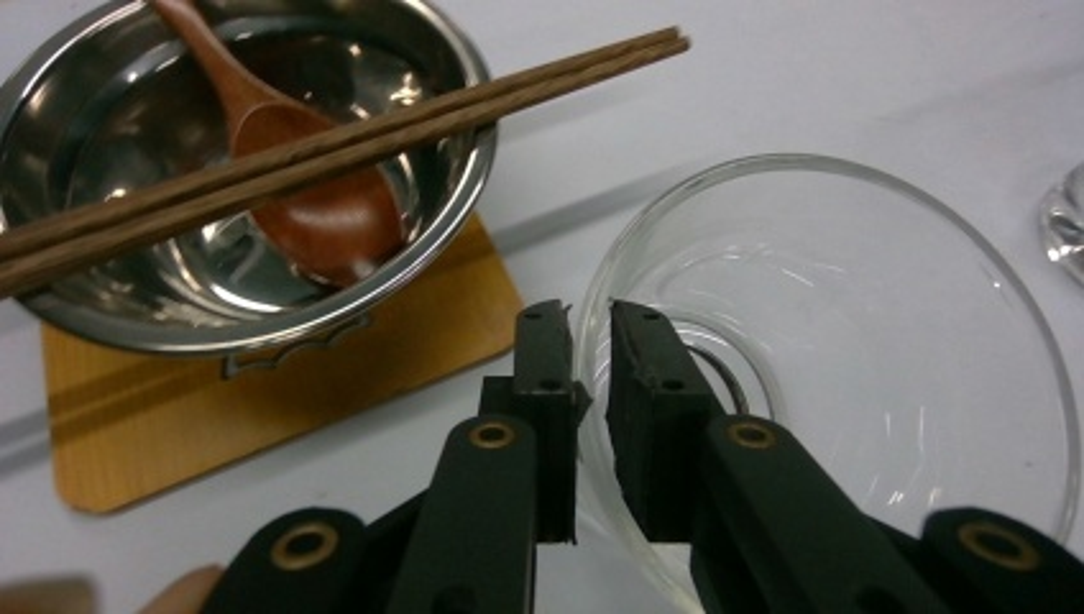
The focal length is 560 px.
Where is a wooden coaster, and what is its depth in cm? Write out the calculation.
Pixel: (152, 420)
Edge pixels: (51, 426), (519, 306)
Span in pixels = √((519 - 51)² + (426 - 306)²) = 483 px
Physical span ≈ 14.1 cm
Distance from the camera = focal length × physical span / span in pixels = 560 × 14.1 / 483 = 16.3 cm
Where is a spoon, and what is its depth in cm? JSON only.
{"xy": [333, 223], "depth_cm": 17.0}
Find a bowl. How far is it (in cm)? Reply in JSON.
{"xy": [111, 113], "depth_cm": 16.8}
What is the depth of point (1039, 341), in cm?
18.7
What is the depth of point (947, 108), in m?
0.24
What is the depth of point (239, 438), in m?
0.16
